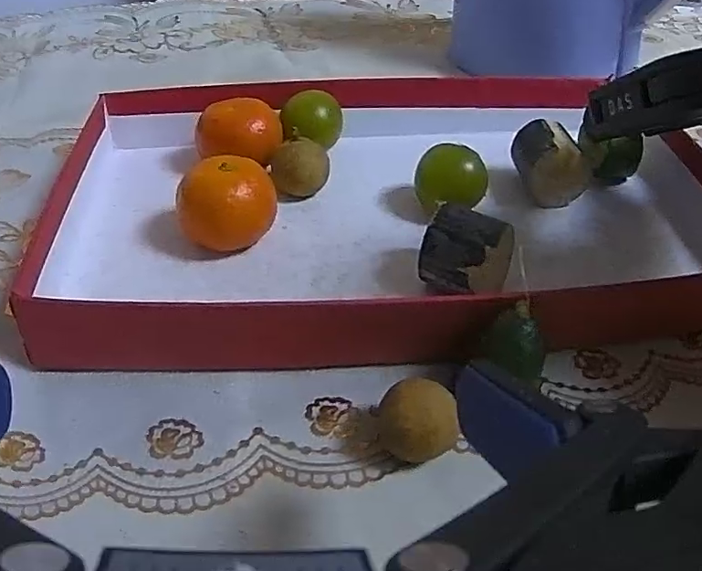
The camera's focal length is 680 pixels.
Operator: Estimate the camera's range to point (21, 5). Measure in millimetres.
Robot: Its depth is about 828 mm.
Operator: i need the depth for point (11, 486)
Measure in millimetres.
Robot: 189 mm or so.
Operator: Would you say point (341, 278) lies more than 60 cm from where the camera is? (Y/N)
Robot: N
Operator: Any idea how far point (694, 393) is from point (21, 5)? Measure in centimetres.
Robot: Just about 94.9 cm.
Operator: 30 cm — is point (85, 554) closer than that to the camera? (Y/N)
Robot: Y
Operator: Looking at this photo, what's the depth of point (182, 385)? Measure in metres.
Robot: Point (182, 385) sits about 0.232 m away.
